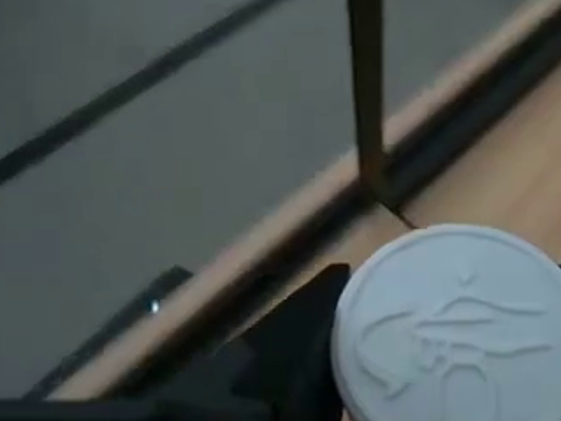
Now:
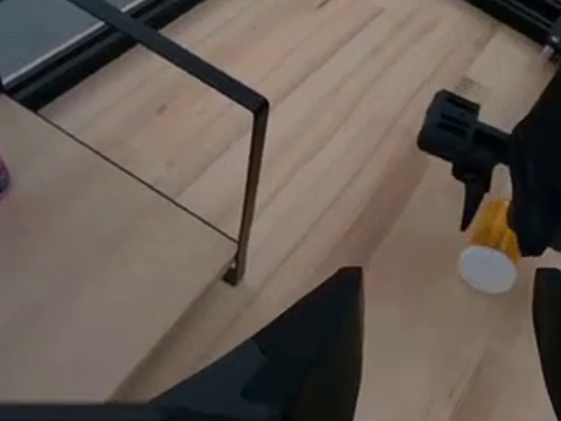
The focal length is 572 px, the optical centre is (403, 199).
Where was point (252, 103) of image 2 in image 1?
out of view
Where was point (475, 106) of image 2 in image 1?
out of view
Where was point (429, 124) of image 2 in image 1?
out of view
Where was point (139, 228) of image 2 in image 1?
out of view
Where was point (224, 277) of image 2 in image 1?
out of view
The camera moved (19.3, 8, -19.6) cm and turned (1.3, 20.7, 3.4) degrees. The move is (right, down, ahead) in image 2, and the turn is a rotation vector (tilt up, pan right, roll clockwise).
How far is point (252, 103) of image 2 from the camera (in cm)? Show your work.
Match in image 1: out of view, so can't triangulate
Depth ≈ 26.2 cm
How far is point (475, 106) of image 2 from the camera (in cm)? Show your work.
Match in image 1: out of view, so can't triangulate
Depth ≈ 39.5 cm
